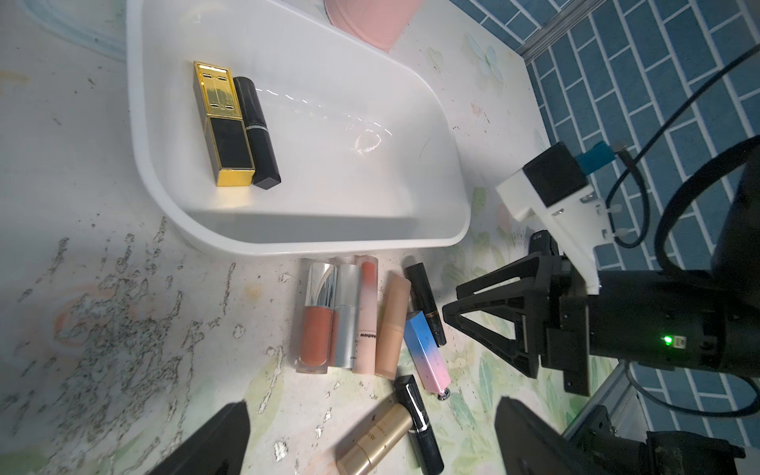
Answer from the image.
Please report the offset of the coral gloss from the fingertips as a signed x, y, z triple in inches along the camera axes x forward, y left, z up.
(3.7, 1.6, 0.0)
